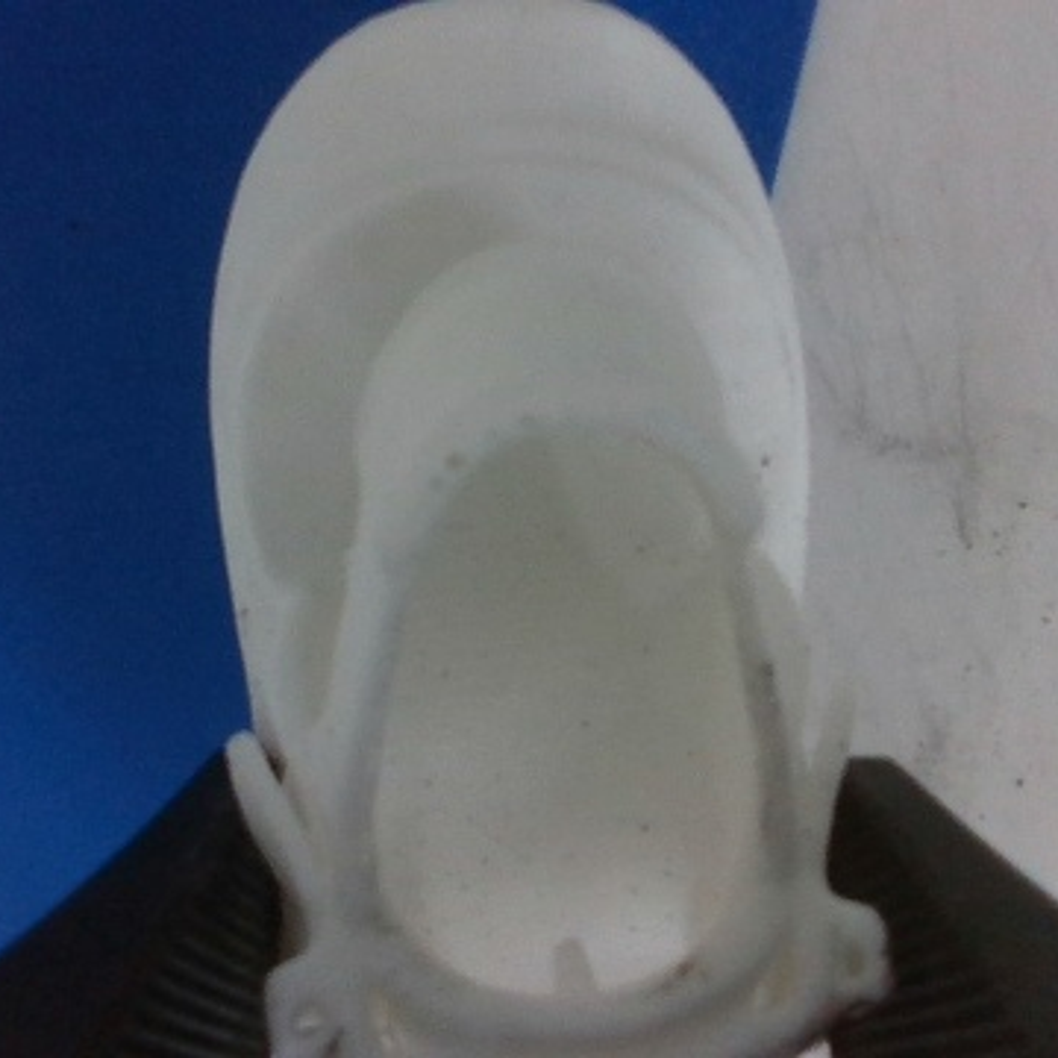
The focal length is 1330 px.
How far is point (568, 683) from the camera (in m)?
0.143
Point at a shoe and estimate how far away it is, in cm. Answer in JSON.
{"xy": [521, 559], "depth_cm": 14.3}
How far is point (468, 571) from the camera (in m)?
0.143
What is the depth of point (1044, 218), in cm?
14.4
